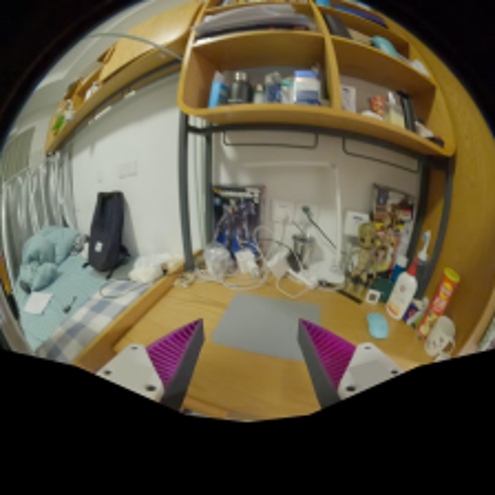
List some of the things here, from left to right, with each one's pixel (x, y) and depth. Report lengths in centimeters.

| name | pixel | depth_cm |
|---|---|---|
| black backpack | [107, 250] | 89.1 |
| clear plastic bag | [217, 257] | 66.3 |
| black jar | [241, 89] | 39.5 |
| gray desk mat | [266, 325] | 47.8 |
| white desk lamp | [336, 275] | 66.2 |
| gold robot figurine | [363, 272] | 57.8 |
| light blue computer mouse | [376, 323] | 41.4 |
| white bottle | [405, 286] | 40.7 |

